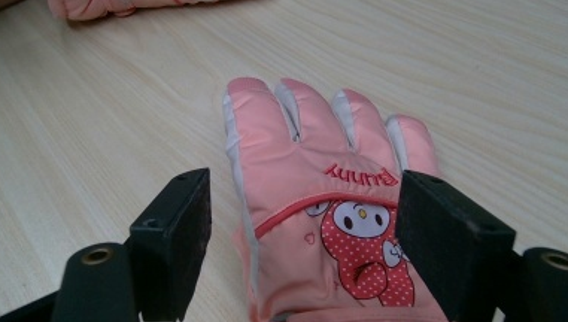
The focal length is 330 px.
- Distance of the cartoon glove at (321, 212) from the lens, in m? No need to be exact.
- ~0.12 m.
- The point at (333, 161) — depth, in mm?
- ~129 mm.
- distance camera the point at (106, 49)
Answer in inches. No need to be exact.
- ~10 in.
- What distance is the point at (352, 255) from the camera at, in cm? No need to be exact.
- ~11 cm.
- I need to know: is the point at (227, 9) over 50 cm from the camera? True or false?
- False.
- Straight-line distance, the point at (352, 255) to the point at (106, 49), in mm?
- ~257 mm.
